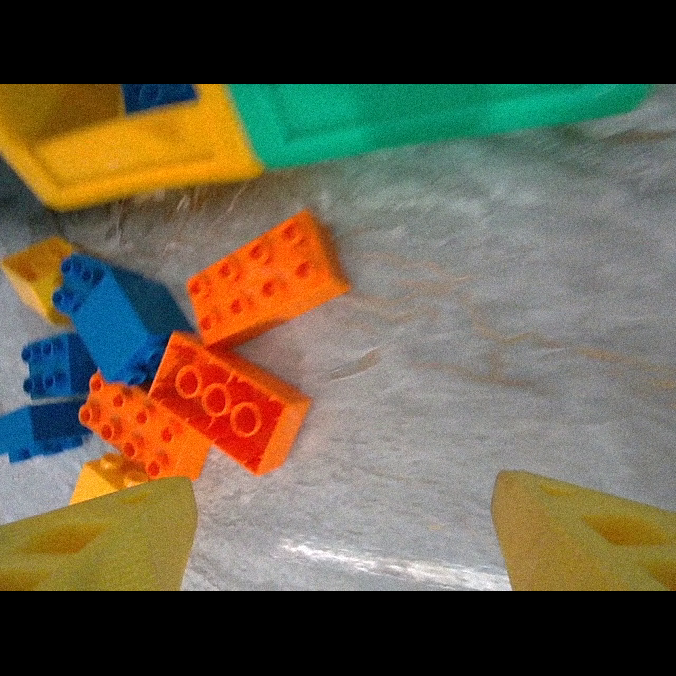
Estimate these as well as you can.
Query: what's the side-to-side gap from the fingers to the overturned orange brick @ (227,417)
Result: left 4.7 centimetres
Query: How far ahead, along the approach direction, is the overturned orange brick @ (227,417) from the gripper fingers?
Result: approximately 7.0 centimetres
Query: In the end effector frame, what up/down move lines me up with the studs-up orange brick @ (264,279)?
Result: up 2.3 centimetres
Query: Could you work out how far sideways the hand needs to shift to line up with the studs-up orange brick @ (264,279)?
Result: left 3.0 centimetres
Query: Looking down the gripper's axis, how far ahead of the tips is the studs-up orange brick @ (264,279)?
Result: approximately 8.7 centimetres
